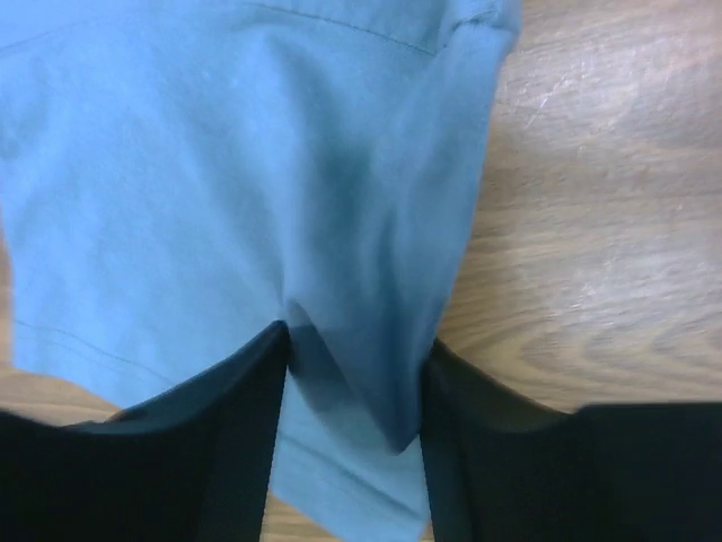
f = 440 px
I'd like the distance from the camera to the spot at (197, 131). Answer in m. 0.149 metres
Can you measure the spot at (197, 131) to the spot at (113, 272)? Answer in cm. 6.8 centimetres
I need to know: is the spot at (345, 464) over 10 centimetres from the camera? yes
